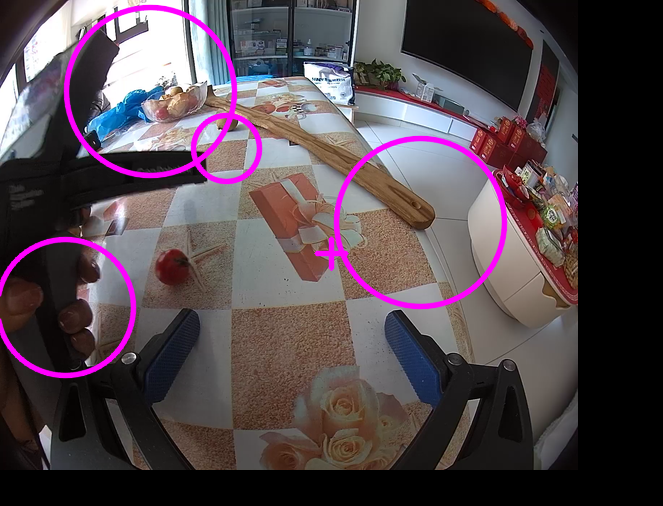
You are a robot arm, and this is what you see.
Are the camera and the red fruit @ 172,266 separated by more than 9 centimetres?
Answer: yes
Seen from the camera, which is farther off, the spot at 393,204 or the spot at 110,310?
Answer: the spot at 393,204
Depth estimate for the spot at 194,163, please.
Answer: ~11.2 centimetres
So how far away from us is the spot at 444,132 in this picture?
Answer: ~157.0 centimetres
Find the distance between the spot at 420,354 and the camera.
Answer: ~6.8 centimetres
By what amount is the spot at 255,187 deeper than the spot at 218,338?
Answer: ~7.2 centimetres
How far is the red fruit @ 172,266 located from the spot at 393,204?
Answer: ~15.4 centimetres
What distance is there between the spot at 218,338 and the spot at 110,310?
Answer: ~8.3 centimetres
